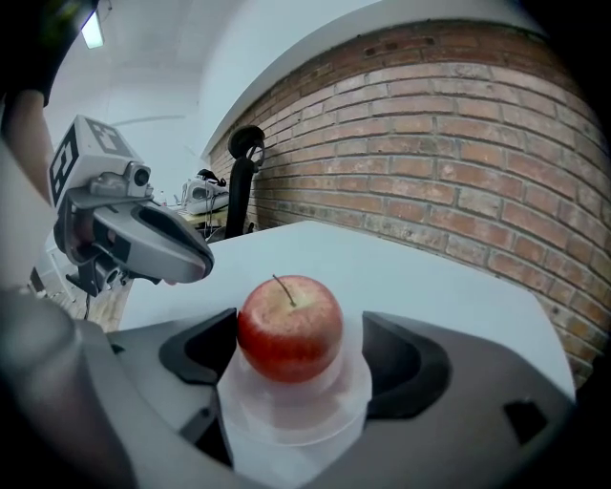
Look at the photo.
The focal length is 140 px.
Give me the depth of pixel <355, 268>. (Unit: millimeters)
I'd estimate 282 mm.
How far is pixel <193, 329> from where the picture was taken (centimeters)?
That's 5.2 cm.
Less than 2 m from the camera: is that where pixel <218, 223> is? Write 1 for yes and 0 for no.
1
